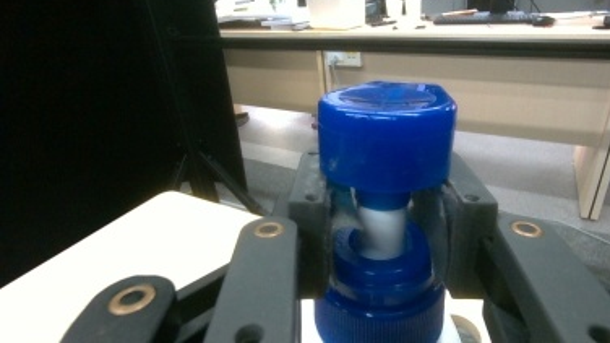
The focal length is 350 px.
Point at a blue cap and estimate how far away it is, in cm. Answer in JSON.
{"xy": [385, 119], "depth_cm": 7.3}
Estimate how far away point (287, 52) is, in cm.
171.3
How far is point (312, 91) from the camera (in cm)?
175.4
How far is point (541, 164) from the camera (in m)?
1.846
